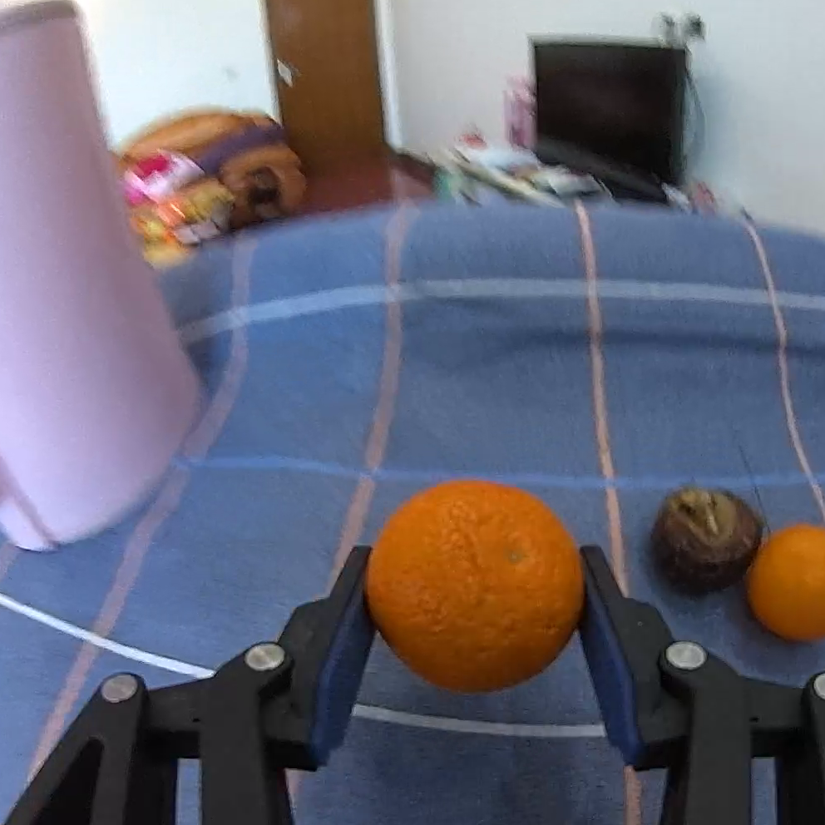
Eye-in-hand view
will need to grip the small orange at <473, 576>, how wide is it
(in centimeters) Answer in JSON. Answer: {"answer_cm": 4.3}
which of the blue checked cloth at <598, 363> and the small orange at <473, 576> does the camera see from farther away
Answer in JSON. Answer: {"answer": "blue checked cloth"}
